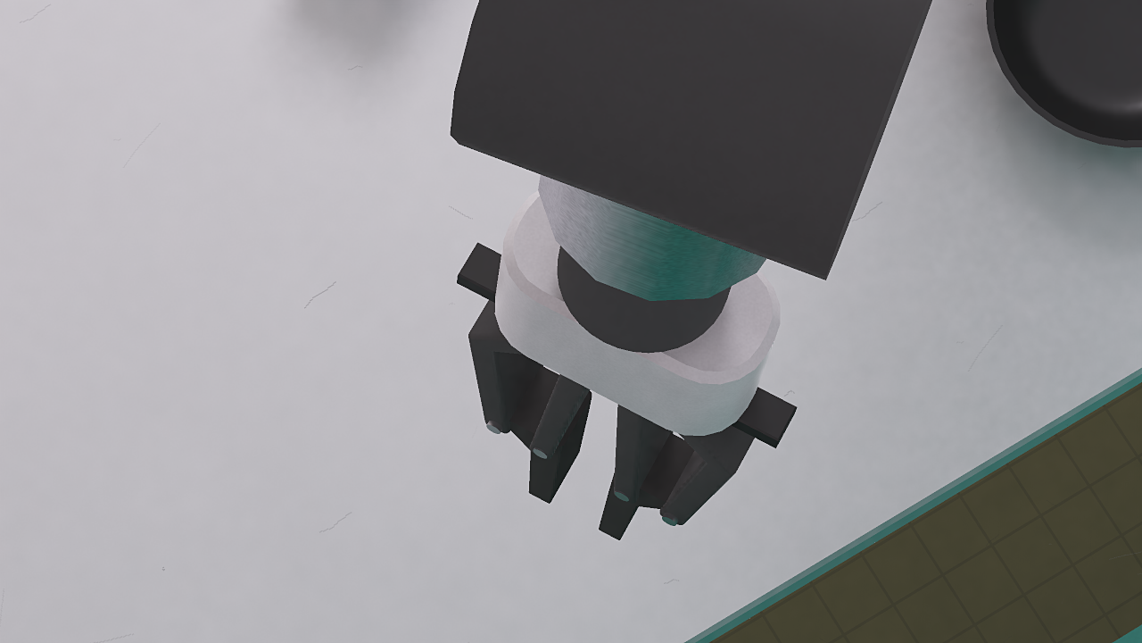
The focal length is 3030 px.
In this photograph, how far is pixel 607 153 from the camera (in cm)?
62.2

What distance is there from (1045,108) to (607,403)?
0.210 meters

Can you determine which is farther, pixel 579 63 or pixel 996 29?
pixel 996 29

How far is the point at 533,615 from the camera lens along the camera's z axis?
1.176 m

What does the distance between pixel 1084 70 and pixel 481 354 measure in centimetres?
48.5

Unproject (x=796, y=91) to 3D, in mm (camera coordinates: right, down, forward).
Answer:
(45, -46, 605)

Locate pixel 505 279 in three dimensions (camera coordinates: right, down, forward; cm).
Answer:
(-1.7, -1.0, 76.3)

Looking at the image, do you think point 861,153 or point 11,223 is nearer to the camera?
point 861,153

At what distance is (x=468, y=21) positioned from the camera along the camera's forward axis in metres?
1.238

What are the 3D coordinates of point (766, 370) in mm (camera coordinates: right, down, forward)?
(78, 19, 1201)

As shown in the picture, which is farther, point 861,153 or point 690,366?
point 690,366

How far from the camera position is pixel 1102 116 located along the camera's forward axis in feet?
4.003

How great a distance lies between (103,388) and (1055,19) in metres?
0.413

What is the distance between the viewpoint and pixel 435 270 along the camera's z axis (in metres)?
1.211

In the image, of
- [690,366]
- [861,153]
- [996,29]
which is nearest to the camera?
[861,153]

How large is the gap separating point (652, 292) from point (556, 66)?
93mm

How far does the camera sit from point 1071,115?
121.4 cm

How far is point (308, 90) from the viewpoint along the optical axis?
1.231 m

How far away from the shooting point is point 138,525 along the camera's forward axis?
118.5cm

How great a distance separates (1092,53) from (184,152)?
37.1 cm

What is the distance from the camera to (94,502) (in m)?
1.187

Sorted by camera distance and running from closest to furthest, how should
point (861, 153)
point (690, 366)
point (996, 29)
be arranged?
point (861, 153)
point (690, 366)
point (996, 29)

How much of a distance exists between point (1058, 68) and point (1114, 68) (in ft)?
0.075
